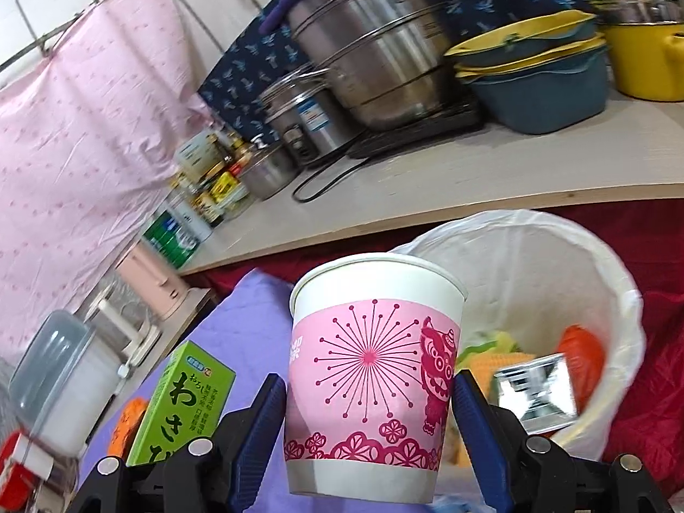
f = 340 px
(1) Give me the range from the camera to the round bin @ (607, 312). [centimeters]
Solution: 22.4 centimeters
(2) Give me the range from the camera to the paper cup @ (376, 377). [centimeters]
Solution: 10.1 centimeters
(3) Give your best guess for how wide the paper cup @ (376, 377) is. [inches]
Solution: 2.3 inches
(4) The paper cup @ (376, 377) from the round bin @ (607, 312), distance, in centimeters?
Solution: 22.7 centimeters
